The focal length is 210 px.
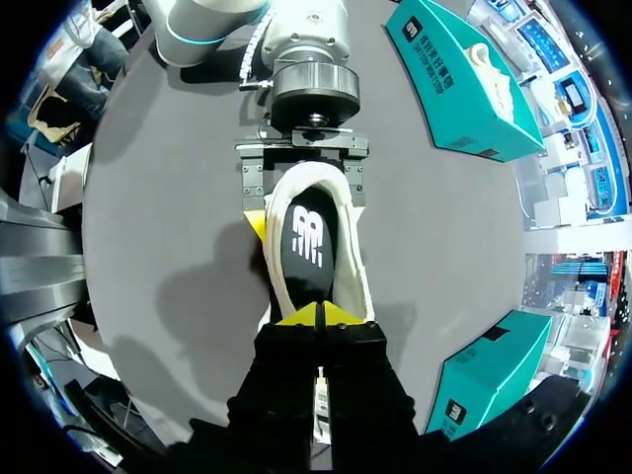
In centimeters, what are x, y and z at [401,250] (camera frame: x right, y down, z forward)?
(11.3, 3.2, 27.7)

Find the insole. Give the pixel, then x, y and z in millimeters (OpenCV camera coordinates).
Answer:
(307,242), at (-13, 15, 207)

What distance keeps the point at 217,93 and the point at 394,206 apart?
0.308 meters

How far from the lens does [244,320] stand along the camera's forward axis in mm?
227

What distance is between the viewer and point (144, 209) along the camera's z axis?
206 mm

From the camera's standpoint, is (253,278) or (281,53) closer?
(281,53)

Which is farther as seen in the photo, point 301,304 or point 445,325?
point 445,325

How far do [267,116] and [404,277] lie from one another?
11.58 inches

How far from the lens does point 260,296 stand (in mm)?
234

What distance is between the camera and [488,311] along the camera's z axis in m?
0.320

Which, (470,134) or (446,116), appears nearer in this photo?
(470,134)

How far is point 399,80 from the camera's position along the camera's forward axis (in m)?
0.306

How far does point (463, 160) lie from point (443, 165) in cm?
6.9

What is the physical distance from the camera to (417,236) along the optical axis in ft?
0.933

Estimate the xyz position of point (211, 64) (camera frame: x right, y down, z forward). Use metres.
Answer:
(-0.180, -0.270, 0.233)

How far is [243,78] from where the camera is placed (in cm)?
16.3

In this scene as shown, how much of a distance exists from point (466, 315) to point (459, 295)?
56mm

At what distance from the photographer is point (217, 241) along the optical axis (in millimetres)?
228
